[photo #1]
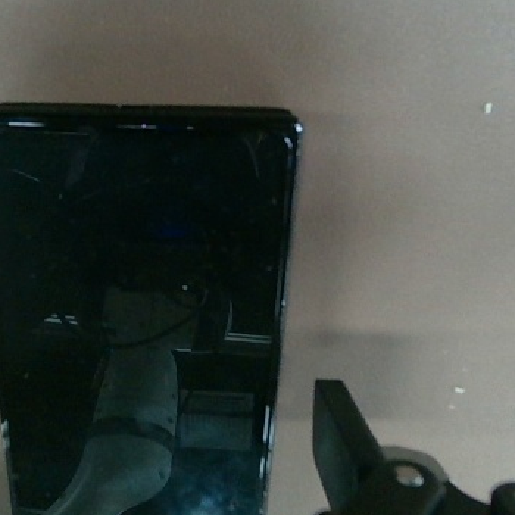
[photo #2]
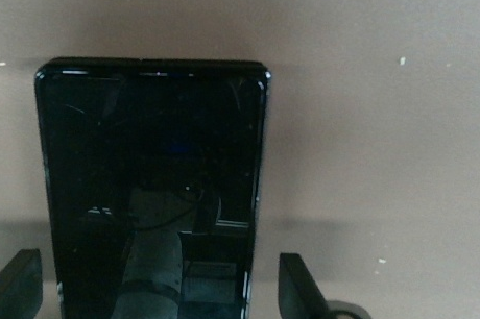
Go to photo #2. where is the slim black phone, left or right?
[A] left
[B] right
[A]
